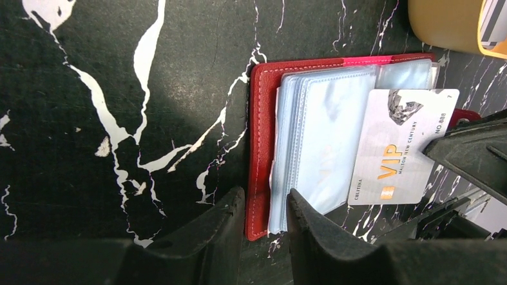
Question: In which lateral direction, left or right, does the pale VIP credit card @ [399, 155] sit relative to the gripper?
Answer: Right.

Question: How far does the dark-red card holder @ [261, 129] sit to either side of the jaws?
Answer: 0.1 cm to the left.

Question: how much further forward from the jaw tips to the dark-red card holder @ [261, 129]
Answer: 1.4 cm.

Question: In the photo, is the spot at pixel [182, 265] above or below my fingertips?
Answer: Below.

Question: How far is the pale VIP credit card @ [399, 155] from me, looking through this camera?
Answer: 18.0 cm.

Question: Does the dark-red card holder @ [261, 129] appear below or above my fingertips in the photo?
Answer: Above.

